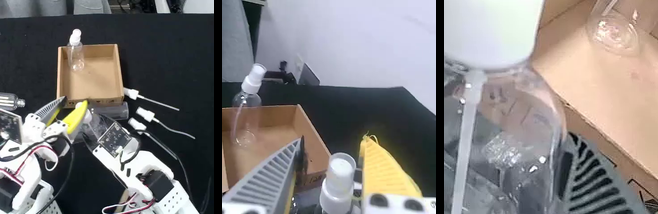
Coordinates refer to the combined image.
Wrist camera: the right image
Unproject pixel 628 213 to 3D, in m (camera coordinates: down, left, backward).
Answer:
(0.022, -0.016, -0.101)

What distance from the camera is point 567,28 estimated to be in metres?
0.32

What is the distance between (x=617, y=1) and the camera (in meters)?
0.32

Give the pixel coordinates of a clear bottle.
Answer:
(477, 165)

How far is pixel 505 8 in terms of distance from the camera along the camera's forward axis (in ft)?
0.31

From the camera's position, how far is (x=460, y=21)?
0.10 m

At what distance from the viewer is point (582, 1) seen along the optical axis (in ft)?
1.13

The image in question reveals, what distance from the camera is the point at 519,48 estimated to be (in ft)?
0.34

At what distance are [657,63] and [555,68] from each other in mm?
78

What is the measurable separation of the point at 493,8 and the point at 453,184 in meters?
0.04

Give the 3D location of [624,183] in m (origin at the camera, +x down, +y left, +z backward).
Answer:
(0.017, -0.016, -0.109)

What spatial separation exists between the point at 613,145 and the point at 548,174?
0.340 feet

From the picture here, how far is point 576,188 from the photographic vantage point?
4.28 inches

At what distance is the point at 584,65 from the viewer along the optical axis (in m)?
0.30
